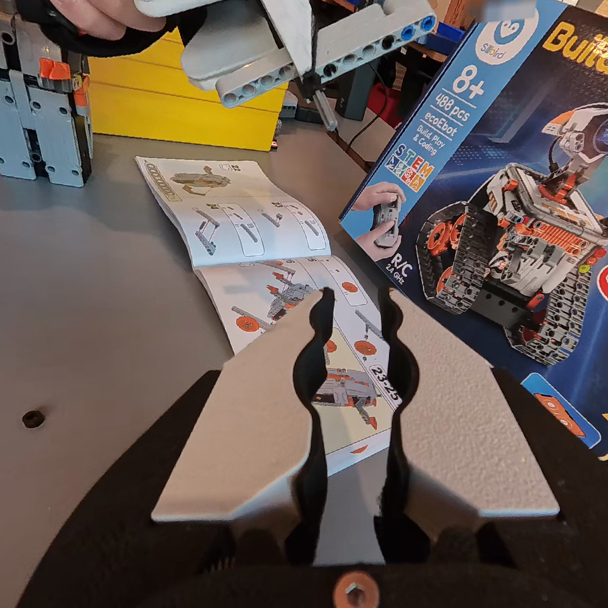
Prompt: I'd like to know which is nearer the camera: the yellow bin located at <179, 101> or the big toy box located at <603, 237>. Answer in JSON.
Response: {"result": "big toy box"}

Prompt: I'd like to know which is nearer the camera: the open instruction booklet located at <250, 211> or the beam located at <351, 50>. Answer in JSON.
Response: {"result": "beam"}

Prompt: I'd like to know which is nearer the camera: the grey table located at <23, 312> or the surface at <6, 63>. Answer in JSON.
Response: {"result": "grey table located at <23, 312>"}

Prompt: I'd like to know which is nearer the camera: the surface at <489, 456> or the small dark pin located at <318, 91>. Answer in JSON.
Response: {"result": "surface at <489, 456>"}

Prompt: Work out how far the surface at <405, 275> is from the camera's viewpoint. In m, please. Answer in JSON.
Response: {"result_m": 0.313}

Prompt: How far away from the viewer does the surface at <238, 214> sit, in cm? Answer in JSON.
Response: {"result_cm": 35.6}

